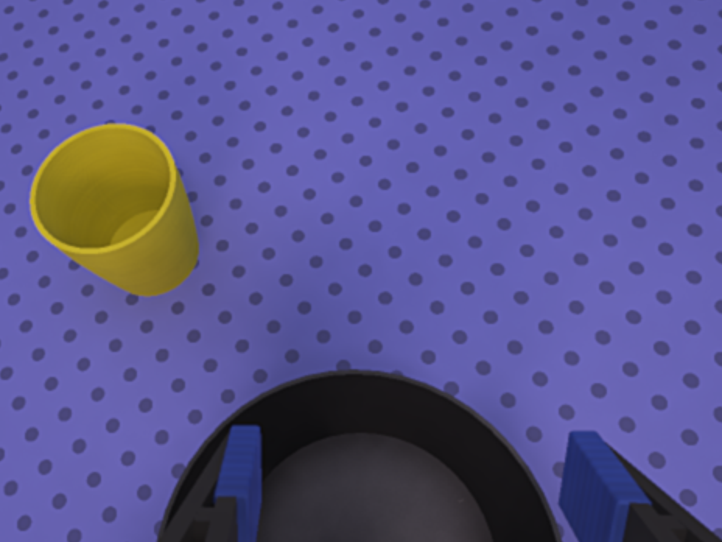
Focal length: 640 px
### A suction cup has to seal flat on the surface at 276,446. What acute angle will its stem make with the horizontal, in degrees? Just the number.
7

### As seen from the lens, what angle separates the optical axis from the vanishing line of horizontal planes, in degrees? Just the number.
66

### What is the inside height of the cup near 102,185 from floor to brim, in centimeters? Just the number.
5

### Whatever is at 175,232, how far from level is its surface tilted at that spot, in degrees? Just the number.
85

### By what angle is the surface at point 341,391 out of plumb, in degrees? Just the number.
2

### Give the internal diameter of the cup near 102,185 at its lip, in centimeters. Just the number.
5

